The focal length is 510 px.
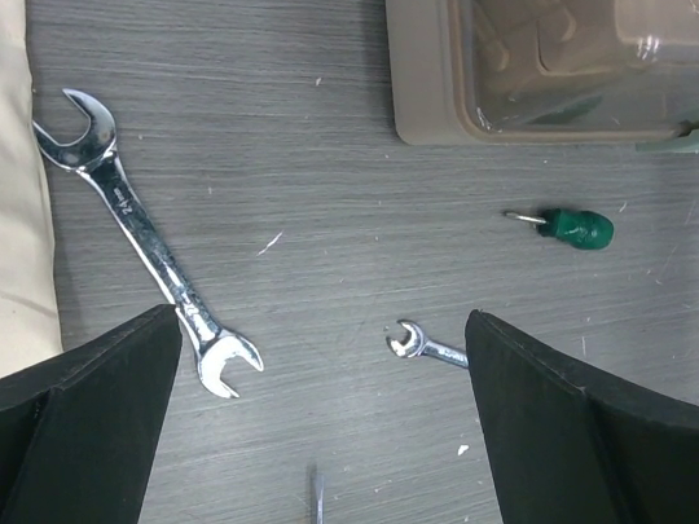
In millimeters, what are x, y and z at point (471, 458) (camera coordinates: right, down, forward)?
(104, 168, 437)

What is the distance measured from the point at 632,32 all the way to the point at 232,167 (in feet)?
0.794

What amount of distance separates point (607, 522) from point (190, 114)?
1.071 ft

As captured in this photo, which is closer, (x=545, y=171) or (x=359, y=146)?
(x=359, y=146)

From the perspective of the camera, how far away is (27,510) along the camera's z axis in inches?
2.85

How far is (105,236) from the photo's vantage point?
319mm

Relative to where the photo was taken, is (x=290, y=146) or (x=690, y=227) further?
(x=690, y=227)

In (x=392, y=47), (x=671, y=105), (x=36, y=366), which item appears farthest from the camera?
(x=392, y=47)

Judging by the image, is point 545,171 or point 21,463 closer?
point 21,463

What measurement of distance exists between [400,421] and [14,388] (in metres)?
0.357

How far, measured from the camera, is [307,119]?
1.198 ft

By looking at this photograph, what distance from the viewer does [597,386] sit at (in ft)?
0.296

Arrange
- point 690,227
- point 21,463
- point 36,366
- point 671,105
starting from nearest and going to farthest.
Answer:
1. point 21,463
2. point 36,366
3. point 671,105
4. point 690,227

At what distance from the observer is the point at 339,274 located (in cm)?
38.2

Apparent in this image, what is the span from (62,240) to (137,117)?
0.302 feet

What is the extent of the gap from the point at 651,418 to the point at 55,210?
1.086ft

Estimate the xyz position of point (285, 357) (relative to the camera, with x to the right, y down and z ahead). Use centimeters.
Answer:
(-4.7, 7.0, 37.0)

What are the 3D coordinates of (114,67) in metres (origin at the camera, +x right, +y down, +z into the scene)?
(-0.150, -0.124, 0.315)

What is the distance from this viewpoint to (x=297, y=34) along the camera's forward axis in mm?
358

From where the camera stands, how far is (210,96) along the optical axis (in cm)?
33.9

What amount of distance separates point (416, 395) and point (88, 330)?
249 millimetres

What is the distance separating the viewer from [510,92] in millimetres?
272

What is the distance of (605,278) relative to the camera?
48.3 cm
